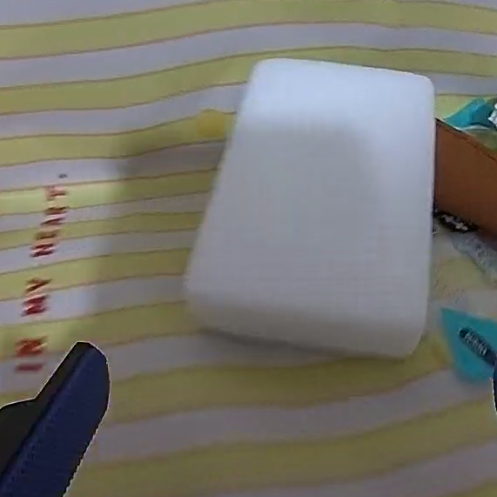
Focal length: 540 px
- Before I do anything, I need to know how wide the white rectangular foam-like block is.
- 6.7 centimetres.
